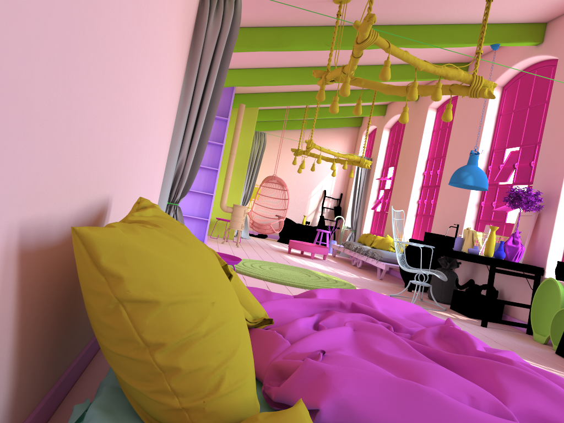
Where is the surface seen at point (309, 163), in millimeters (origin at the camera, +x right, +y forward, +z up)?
(839, 14731, 1624)

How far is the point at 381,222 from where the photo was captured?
1216 centimetres

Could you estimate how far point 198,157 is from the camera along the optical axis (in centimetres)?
447

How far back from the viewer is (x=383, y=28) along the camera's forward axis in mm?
6387

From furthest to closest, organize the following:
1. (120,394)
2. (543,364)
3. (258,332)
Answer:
(543,364) → (258,332) → (120,394)

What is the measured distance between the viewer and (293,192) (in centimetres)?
1470

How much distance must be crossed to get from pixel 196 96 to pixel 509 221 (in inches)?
464

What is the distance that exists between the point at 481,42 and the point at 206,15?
257 centimetres

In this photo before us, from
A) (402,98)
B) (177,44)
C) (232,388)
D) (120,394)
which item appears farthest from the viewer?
(402,98)

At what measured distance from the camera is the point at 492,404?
173cm

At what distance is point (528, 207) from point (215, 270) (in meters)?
5.42

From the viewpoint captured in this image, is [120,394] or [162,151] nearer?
[120,394]

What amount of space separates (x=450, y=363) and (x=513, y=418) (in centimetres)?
36

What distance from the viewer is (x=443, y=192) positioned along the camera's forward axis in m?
8.76

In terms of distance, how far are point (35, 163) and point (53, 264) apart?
1.39 ft

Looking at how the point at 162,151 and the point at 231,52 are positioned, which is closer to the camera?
the point at 162,151

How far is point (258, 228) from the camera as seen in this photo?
10.6m

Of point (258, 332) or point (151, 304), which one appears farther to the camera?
point (258, 332)

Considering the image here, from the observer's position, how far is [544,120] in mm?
6722

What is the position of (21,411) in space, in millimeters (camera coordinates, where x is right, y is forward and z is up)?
(-762, 1430, -569)

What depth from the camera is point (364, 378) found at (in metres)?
1.57

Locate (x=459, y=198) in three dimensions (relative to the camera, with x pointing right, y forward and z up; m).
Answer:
(2.97, 8.17, 0.32)

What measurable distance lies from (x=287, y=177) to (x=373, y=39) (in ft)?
34.7
